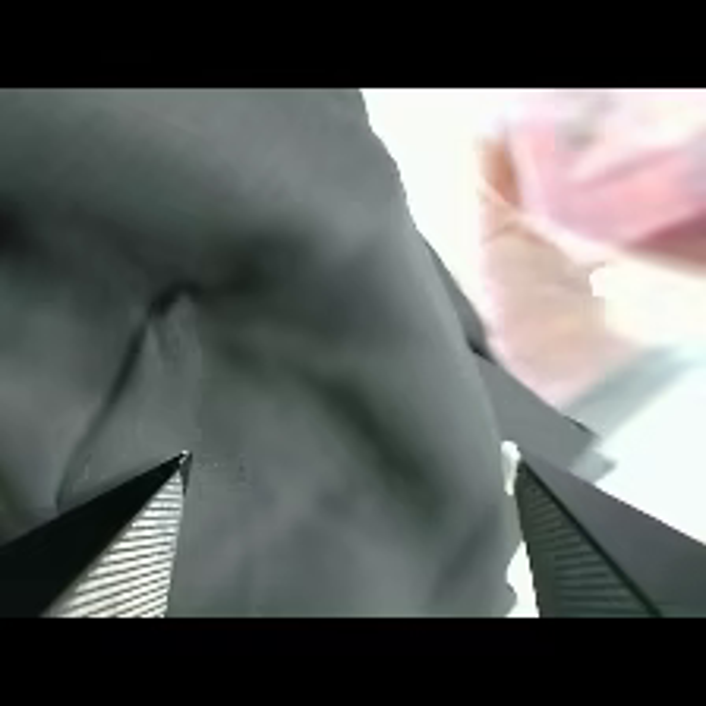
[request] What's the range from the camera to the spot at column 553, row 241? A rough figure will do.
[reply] 32 cm.
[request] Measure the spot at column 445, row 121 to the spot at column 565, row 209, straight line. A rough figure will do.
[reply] 7 cm.
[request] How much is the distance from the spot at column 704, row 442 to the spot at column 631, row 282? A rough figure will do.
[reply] 12 cm.
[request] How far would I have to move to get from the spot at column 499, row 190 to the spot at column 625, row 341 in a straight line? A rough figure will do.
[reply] 11 cm.
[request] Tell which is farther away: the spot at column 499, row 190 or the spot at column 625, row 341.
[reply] The spot at column 625, row 341.
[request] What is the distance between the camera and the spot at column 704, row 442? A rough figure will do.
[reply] 40 cm.
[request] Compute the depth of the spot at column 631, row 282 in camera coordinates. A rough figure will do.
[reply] 34 cm.
